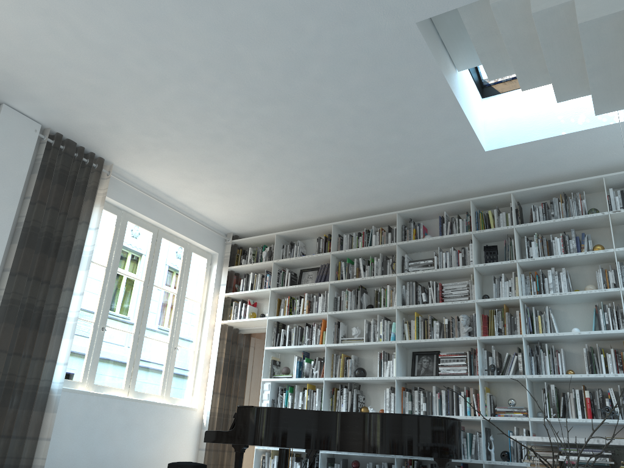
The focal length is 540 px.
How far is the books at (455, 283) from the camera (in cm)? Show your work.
Opposite edges: (443, 286), (468, 282)
Actual size ≈ 27.2 cm
Size in pixels = √((468 - 443)² + (286 - 282)²) = 25 px
Distance from the camera = focal length · actual size / size in pixels = 540 · 27.2 / 25 = 587.5 cm
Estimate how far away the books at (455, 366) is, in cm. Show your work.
Opposite edges: (439, 366), (467, 366)
Actual size ≈ 28.2 cm
Size in pixels = 467 - 439 = 28 px
Distance from the camera = focal length · actual size / size in pixels = 540 · 28.2 / 28 = 543.9 cm
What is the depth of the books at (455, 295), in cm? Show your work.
Opposite edges: (442, 296), (469, 295)
Actual size ≈ 28.3 cm
Size in pixels = √((469 - 442)² + (296 - 295)²) = 27 px
Distance from the camera = focal length · actual size / size in pixels = 540 · 28.3 / 27 = 566.0 cm
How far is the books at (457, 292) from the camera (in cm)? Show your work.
Opposite edges: (442, 293), (468, 292)
Actual size ≈ 27.6 cm
Size in pixels = √((468 - 442)² + (293 - 292)²) = 26 px
Distance from the camera = focal length · actual size / size in pixels = 540 · 27.6 / 26 = 573.2 cm
